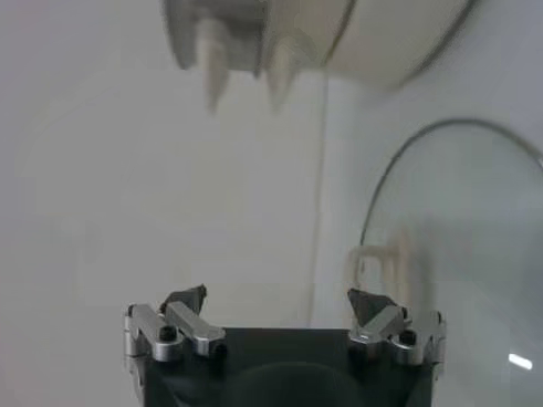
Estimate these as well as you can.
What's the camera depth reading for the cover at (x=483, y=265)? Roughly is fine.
roughly 24 cm
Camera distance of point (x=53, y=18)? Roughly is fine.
roughly 59 cm
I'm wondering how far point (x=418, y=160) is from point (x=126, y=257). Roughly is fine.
roughly 49 cm
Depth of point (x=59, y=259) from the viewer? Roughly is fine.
roughly 60 cm
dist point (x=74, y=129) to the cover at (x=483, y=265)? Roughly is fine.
roughly 61 cm
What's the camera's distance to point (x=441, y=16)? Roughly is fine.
roughly 27 cm
